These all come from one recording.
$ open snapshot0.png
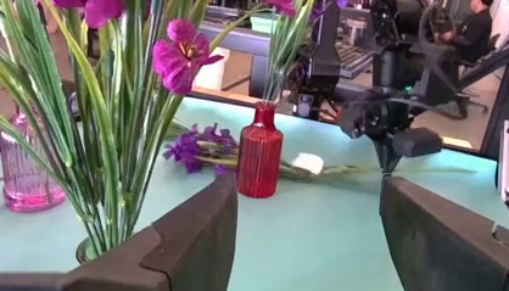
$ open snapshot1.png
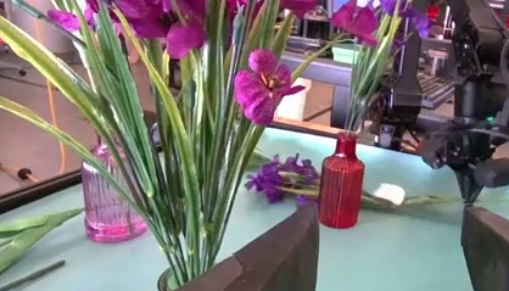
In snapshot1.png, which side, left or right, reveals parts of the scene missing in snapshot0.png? left
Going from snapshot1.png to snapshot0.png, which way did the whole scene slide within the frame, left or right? left
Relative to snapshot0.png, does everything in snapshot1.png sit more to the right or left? right
